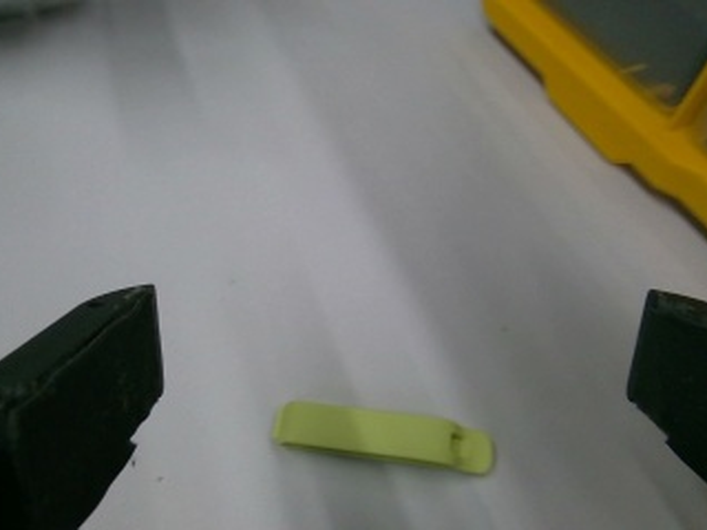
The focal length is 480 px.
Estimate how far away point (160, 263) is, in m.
0.20
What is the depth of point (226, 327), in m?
0.18
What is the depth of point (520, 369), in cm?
16.5
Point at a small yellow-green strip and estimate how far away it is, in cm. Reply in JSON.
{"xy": [385, 438], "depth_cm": 14.6}
